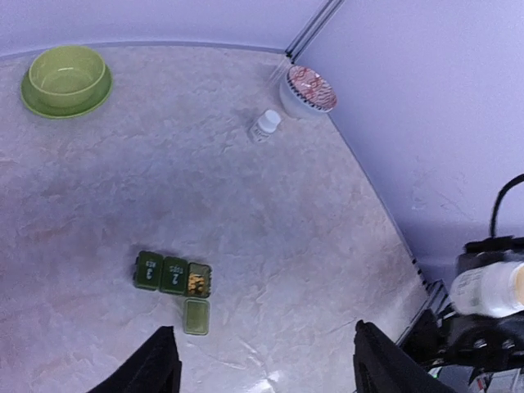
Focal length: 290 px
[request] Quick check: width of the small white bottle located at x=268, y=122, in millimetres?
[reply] About 34 mm
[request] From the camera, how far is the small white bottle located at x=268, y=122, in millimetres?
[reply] About 457 mm
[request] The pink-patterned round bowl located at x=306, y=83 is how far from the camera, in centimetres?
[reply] About 59.1 cm
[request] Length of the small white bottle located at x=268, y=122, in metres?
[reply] About 0.062 m
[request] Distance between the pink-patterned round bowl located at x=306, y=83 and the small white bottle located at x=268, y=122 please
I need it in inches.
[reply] About 7.9 in
